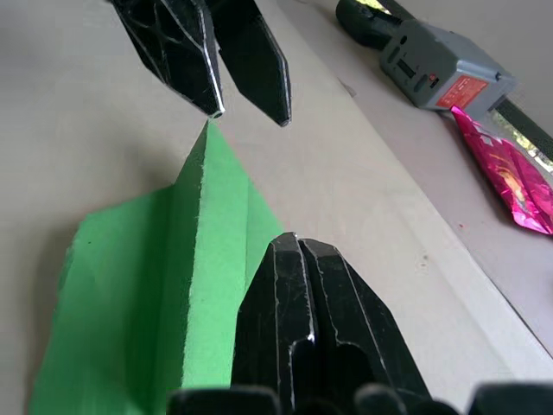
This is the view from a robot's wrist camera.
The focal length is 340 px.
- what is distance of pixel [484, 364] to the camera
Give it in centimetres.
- ~20.6 cm
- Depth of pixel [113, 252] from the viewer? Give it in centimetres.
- ~15.1 cm
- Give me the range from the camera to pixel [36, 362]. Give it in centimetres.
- ~11.7 cm
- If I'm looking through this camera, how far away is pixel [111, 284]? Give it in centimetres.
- ~14.2 cm
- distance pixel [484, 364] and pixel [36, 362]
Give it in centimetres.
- ~23.3 cm
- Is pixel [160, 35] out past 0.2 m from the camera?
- No
